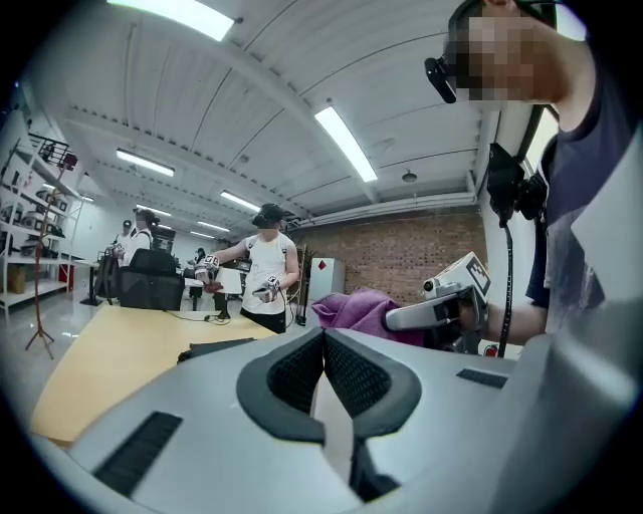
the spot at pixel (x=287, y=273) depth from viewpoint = 119.1 cm
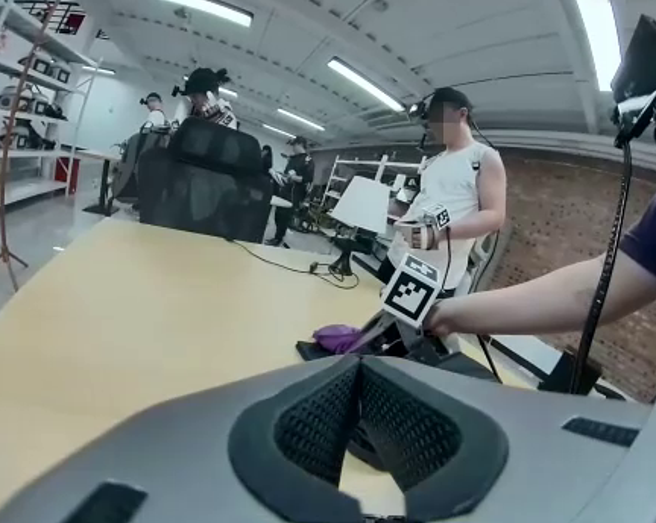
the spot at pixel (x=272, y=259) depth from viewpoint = 79.3 cm
